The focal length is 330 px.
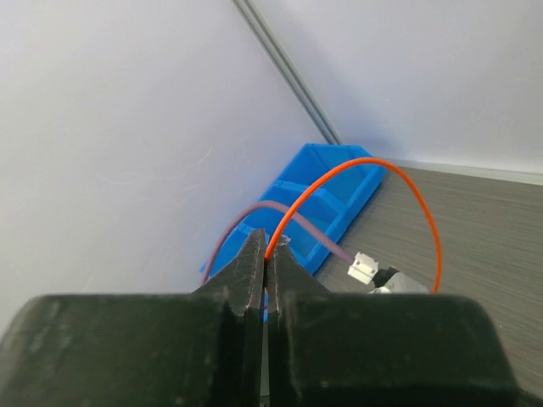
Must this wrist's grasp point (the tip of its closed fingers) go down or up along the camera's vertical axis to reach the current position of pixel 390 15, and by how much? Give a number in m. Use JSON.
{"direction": "up", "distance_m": 0.334}

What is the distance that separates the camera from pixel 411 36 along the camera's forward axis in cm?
56.0

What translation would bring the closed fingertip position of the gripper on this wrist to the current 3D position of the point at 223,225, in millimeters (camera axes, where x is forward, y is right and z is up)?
(717, -125, -39)

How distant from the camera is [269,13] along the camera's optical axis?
759 millimetres

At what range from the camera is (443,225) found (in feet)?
2.067

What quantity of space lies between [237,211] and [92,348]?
33.45 inches

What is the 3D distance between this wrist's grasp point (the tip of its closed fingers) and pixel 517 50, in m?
0.526

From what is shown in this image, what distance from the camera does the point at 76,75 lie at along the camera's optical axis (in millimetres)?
640

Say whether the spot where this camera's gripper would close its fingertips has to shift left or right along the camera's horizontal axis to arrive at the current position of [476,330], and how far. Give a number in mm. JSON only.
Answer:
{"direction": "right", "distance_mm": 23}

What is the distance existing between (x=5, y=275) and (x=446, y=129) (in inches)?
36.22

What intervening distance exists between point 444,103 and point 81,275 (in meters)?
0.820

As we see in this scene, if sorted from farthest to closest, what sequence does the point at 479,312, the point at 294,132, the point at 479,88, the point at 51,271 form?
the point at 294,132 → the point at 51,271 → the point at 479,88 → the point at 479,312

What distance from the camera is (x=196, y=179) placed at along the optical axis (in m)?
0.804

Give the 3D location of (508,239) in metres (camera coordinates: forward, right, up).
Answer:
(0.538, 0.386, -0.060)

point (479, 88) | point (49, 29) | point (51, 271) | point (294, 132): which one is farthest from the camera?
point (294, 132)

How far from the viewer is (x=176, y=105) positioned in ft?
2.452

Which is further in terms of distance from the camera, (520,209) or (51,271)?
(51,271)

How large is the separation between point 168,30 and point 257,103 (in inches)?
10.22

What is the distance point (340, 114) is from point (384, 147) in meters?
0.143

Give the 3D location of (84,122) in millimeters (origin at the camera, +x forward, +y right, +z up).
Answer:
(662, -379, 162)

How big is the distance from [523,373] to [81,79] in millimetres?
863

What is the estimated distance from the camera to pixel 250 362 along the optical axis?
0.204 feet

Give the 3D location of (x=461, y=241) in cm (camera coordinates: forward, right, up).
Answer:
(58.5, 33.6, -6.8)

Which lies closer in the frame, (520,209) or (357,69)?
(520,209)

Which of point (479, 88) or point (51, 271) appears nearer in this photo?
point (479, 88)

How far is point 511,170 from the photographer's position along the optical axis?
2.033ft

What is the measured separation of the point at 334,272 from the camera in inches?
28.07
